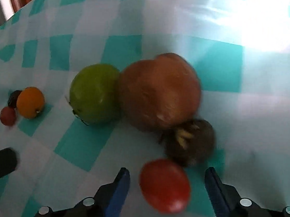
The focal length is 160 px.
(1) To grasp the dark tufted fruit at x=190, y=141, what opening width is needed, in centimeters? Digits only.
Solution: 4.6
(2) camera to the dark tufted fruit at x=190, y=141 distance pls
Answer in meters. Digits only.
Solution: 0.128
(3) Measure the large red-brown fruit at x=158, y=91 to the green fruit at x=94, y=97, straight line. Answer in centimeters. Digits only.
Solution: 6.9
